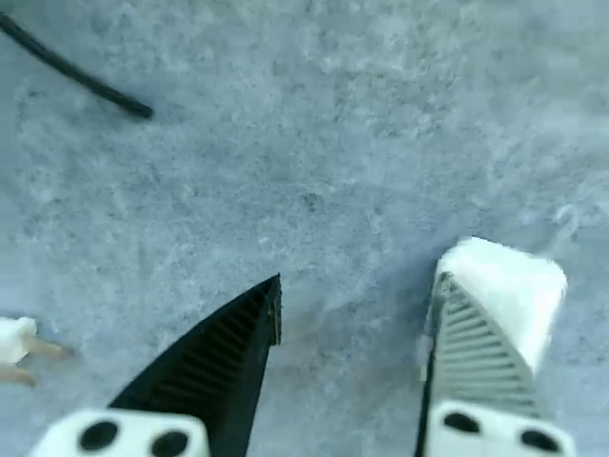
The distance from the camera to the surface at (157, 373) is 87 mm.
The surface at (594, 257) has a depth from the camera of 127 mm.
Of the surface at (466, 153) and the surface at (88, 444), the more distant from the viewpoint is the surface at (466, 153).
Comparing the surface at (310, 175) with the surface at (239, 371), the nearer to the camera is the surface at (239, 371).
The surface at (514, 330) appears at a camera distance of 112 mm.
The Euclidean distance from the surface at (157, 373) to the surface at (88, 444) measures 18 mm.
